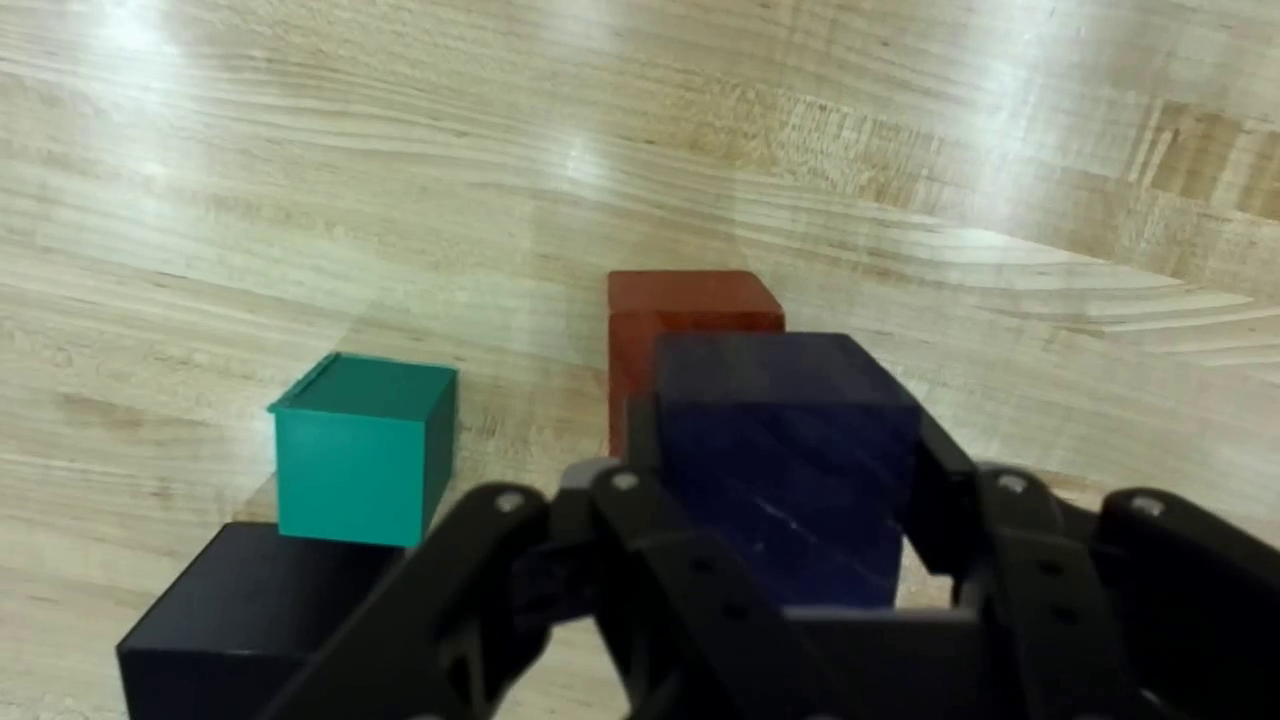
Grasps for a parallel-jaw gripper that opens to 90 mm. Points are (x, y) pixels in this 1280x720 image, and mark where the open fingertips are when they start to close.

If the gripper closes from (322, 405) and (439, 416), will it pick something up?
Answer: No

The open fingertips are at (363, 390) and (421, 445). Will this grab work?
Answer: No

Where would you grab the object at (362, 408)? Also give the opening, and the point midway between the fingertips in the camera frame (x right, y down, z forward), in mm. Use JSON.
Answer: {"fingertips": [[318, 329], [439, 522]], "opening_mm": 79, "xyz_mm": [-88, 24, 248]}

